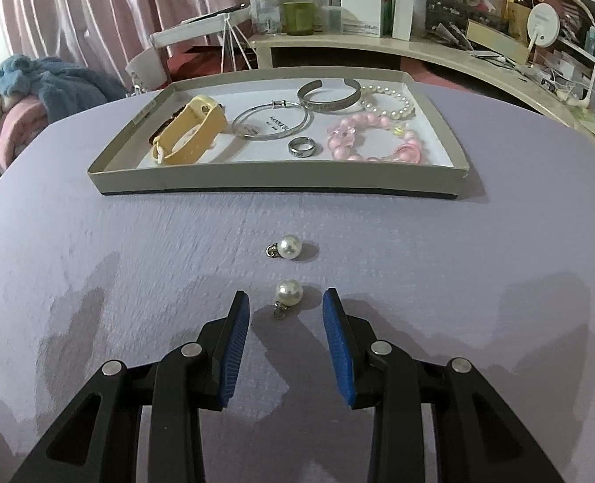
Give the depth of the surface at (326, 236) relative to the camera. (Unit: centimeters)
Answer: 15.7 cm
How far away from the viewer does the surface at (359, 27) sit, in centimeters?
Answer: 53.1 cm
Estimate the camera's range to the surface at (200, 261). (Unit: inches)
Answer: 6.0 in
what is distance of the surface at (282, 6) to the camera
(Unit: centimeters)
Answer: 49.1 cm
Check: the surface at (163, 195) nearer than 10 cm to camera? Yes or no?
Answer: no
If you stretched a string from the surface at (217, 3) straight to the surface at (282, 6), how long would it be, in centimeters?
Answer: 37.0 cm
